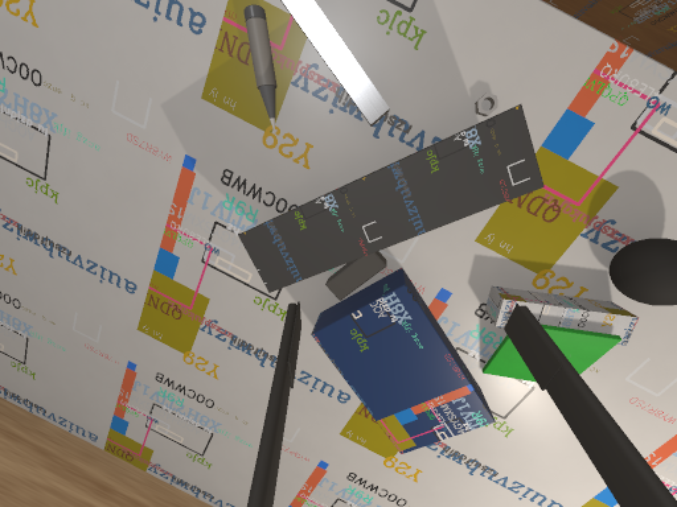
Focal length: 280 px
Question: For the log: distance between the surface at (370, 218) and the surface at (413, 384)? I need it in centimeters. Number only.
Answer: 19.2

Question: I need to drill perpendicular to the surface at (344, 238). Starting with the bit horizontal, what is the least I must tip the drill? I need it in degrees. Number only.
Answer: 90

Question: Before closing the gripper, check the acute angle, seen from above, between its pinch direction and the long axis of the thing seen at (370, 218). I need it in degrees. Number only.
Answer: 26

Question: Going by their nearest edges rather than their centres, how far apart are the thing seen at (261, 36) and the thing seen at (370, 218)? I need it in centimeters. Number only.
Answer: 7.8

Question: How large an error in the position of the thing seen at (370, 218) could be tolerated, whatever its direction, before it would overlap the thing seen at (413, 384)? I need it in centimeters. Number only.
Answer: 4.9

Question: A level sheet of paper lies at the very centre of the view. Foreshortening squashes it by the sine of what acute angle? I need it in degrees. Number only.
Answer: 71

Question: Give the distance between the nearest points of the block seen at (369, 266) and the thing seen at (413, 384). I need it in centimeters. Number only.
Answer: 0.8

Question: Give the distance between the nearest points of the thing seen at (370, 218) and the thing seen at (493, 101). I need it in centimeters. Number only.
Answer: 0.6

